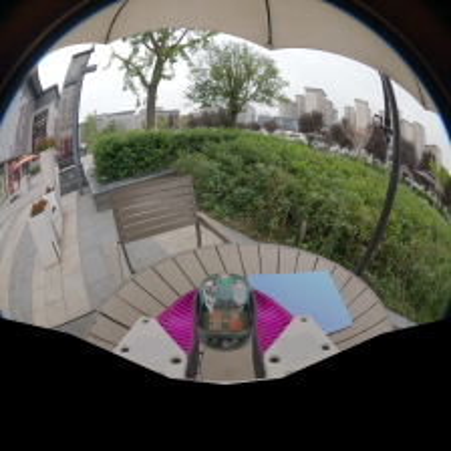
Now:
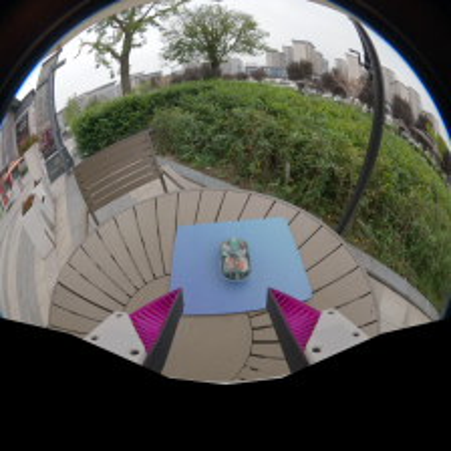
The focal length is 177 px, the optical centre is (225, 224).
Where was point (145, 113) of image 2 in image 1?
[168, 153]
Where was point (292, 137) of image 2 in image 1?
[311, 198]
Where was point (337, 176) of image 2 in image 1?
[348, 233]
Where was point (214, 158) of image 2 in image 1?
[233, 210]
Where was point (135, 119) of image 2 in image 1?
[157, 157]
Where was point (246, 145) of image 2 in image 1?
[267, 202]
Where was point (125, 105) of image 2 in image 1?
[150, 140]
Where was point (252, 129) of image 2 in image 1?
[274, 186]
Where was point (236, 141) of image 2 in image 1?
[257, 197]
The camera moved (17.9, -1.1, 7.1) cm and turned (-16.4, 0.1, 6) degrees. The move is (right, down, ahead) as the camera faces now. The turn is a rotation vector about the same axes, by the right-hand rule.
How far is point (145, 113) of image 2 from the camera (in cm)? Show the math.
Match in image 1: (168, 153)
Lens distortion: too large to triangulate
Depth by eye ≈ 258.1 cm
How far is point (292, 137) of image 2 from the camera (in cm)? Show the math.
Match in image 1: (311, 198)
Lens distortion: too large to triangulate
Depth by eye ≈ 132.4 cm
